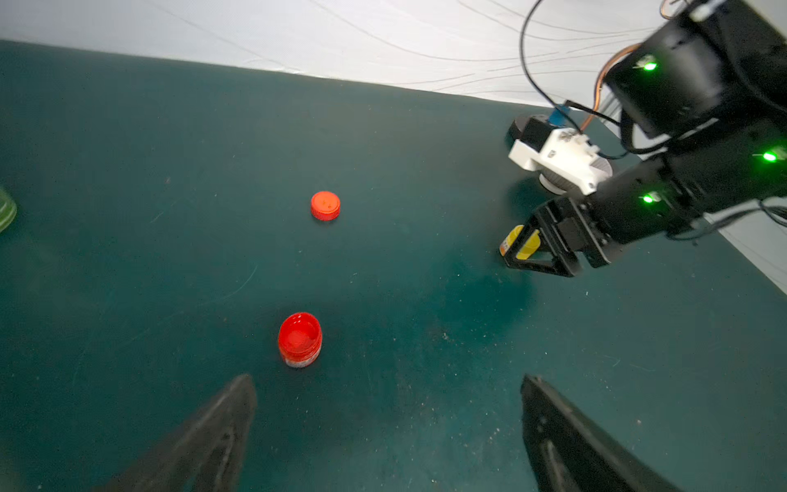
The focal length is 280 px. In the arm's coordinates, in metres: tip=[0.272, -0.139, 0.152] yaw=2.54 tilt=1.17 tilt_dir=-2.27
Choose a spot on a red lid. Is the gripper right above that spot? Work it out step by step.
Red lid: pixel (299, 333)
Spot straight below the gripper: (344, 438)
Offset right in the image ≈ -0.043 m
Offset up in the image ≈ 0.059 m
Image right, in the arm's axes = (cos(yaw), sin(yaw)) = (cos(2.54), sin(2.54)) = (-0.824, 0.566)
Image up, in the arm's axes = (-sin(yaw), cos(yaw)) = (-0.566, -0.824)
Move = offset right · image right + offset up · image up = -0.043 · (-0.824, 0.566) + 0.059 · (-0.566, -0.824) = (0.002, -0.073) m
Goal = tip + move = (0.272, -0.139) + (0.002, -0.073) = (0.274, -0.212) m
Distance to move = √(0.002² + (-0.073)²) = 0.073 m
Lined up (within 0.02 m)? 0.073 ≥ 0.02, so no
